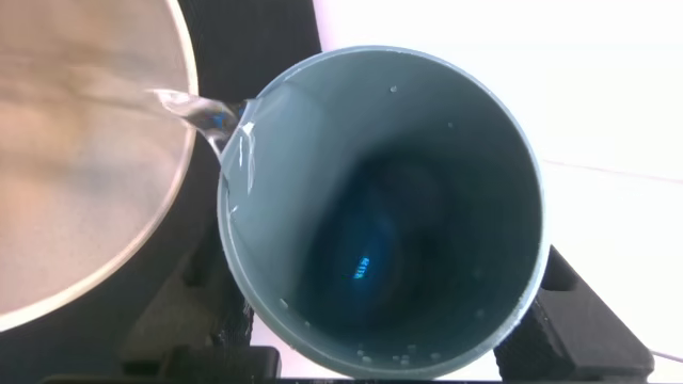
Query: Looking at this photo, what's the depth of the surface at (x=545, y=99)?
[1] 39.3 cm
[2] 12.6 cm
[3] 22.2 cm
Result: [1] 39.3 cm
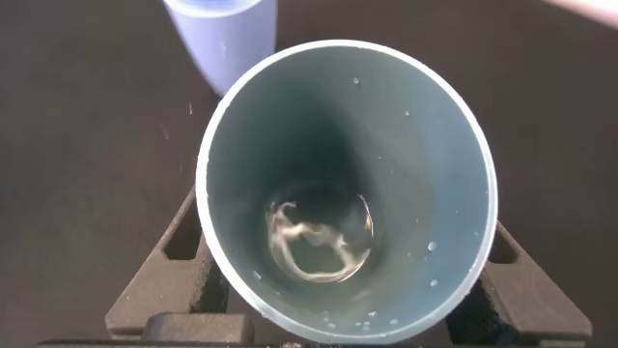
Query: Looking at this photo, what's the depth of the surface at (x=153, y=297)?
[1] 16.1 cm
[2] 8.3 cm
Result: [2] 8.3 cm
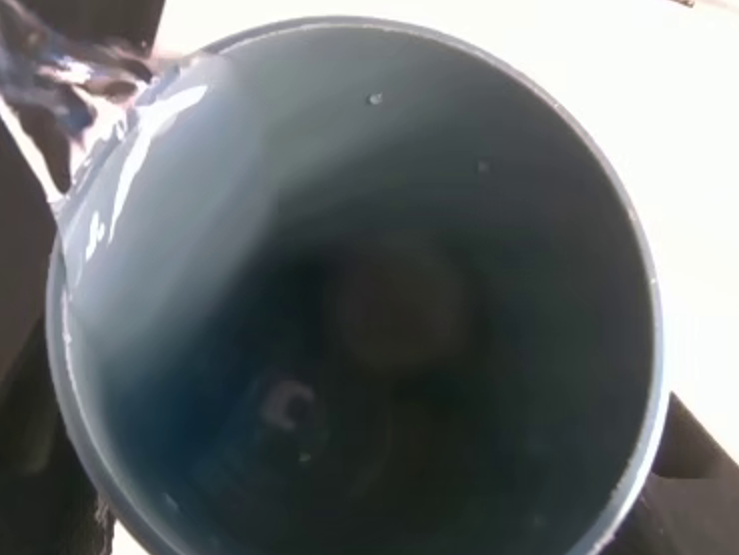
Query: Looking at this photo, what's the depth of the surface at (x=577, y=373)?
[1] 5.1 cm
[2] 9.4 cm
[3] 31.7 cm
[4] 17.3 cm
Result: [2] 9.4 cm
